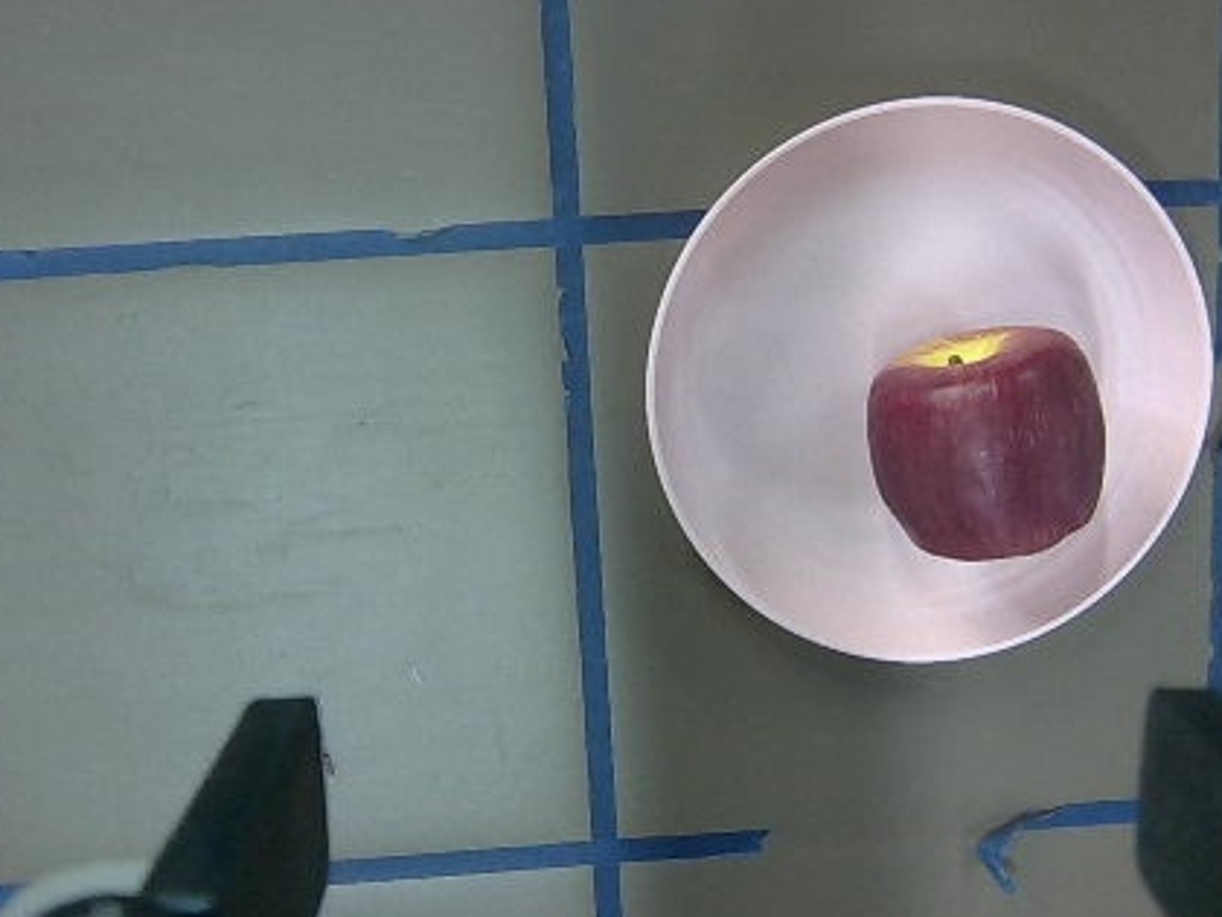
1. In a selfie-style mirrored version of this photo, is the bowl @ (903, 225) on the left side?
yes
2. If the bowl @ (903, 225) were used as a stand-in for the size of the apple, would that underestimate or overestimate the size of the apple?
overestimate
